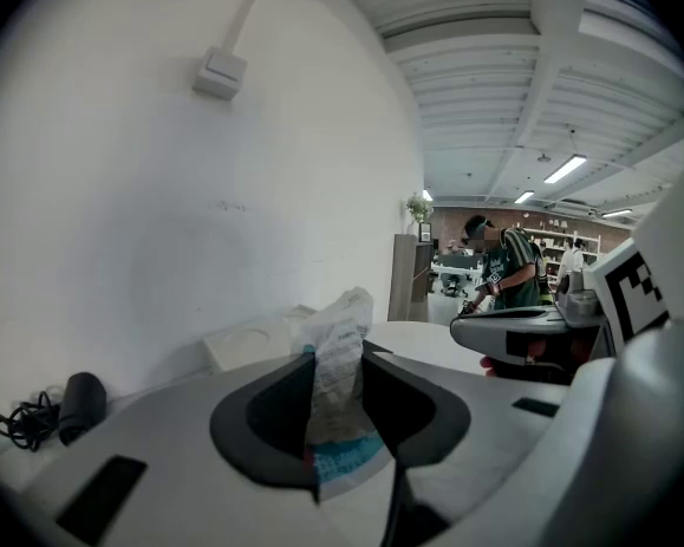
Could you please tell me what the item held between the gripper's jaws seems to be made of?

Thin, crinkly plastic

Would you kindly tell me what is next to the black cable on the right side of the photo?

The black cable is on the left, beside a dark cylindrical object.

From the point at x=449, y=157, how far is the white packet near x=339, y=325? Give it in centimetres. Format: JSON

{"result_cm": 361.8}

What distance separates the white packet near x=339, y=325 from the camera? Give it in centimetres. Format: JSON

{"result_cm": 10.5}

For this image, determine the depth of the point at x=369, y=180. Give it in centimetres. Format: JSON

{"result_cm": 70.3}

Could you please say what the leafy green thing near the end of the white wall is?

It appears to be a plant.

